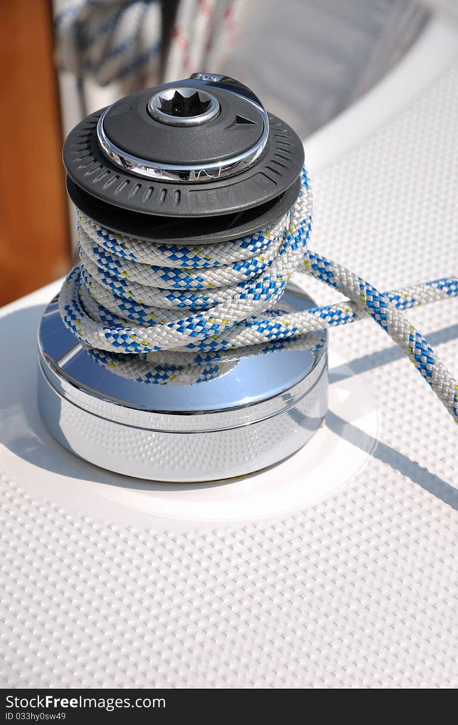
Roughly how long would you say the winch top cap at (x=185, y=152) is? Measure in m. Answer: 0.107
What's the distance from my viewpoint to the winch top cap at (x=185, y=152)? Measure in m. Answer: 0.544
